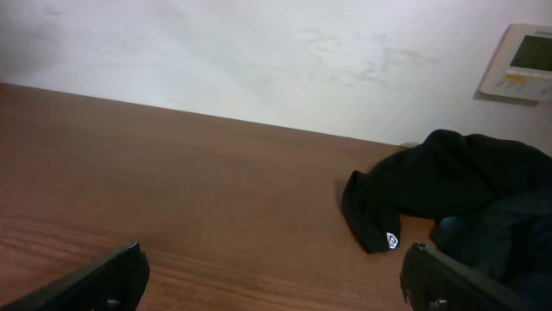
How far must the end effector move forward until its tips are level with the dark garment at column 470, row 181?
roughly 26.6 centimetres
Relative to where the hand is now, is the dark garment at column 470, row 181 left or right?
right
